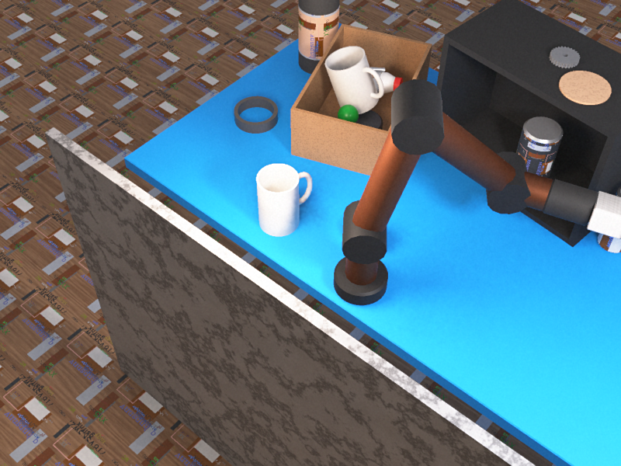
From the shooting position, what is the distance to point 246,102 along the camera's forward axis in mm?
1727

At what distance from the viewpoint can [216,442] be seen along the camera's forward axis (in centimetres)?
187.5

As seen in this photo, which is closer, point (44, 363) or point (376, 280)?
point (376, 280)

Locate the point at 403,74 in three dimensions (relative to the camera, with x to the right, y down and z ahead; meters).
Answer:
(0.203, -0.345, 1.774)

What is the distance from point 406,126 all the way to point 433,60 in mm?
1900

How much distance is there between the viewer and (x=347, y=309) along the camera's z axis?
4.590ft

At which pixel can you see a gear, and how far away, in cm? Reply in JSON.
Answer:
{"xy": [564, 57], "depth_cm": 140.1}

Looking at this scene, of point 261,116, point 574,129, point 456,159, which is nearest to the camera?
point 456,159

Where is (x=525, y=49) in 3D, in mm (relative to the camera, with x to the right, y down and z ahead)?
(378, -323, 1430)

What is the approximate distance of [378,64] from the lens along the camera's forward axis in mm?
1778

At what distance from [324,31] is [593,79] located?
60.3 centimetres

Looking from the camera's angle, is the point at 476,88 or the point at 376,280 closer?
the point at 376,280

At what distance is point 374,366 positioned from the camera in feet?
3.750

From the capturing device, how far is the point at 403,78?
1.780 metres

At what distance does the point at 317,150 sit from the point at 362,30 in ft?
1.004

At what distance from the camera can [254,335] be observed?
1361mm

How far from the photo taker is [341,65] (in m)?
1.671

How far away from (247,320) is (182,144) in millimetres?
489
